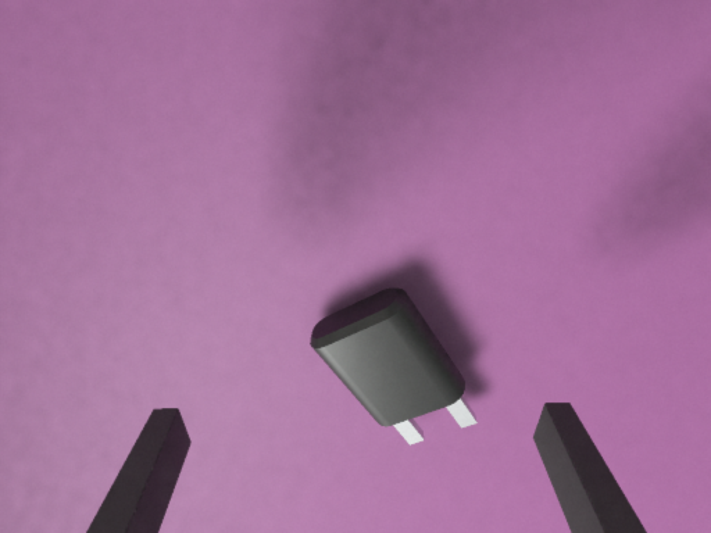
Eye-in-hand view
> hey which is further back, point (64, 360) or the plug near (392, 362)
point (64, 360)
> dist point (649, 145) to the plug near (392, 362)? In centimeters, please.
9.4
> How much distance separates the camera from point (99, 3)? In centimeters, please.
10.1
> Are the camera and point (458, 27) separated by more than 5 centimetres? Write 1 for yes and 0 for no.
1
> Give an estimate of the distance between point (450, 462) and point (214, 132). In centimeters, please.
16.4
> how far away is point (458, 27) from point (481, 296)
In centimeters, please.
7.9
> Along the viewing direction, how far away is point (450, 462)? In centimeters, please.
18.6
